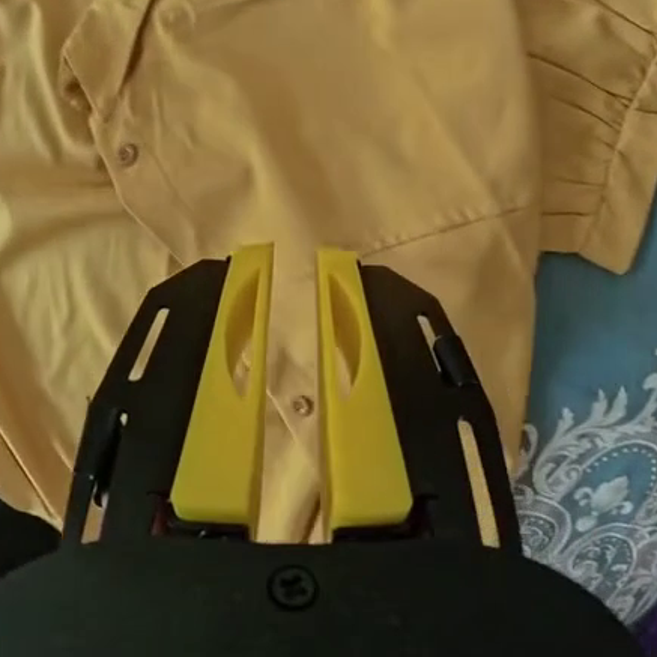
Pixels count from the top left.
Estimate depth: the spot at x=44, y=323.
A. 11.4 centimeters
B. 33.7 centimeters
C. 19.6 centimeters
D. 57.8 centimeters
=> B. 33.7 centimeters
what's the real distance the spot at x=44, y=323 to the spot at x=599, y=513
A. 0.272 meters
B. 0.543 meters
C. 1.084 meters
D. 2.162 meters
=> B. 0.543 meters
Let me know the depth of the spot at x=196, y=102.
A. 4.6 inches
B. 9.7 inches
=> B. 9.7 inches
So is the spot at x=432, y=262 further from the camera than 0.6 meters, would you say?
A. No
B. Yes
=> A. No
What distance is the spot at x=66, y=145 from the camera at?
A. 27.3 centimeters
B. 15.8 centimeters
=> A. 27.3 centimeters
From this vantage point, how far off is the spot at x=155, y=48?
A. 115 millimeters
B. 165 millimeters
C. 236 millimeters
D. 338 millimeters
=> C. 236 millimeters
